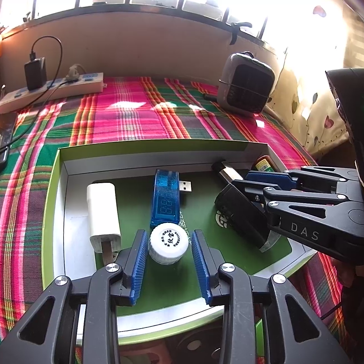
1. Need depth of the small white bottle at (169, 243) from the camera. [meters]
0.111 m
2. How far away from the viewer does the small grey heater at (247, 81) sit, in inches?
10.5 in
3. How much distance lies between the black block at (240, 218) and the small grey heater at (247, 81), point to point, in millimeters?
290 mm
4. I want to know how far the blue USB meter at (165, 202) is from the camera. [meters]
0.136 m
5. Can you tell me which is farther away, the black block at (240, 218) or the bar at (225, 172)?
the bar
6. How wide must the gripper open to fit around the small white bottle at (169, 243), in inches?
1.1 in
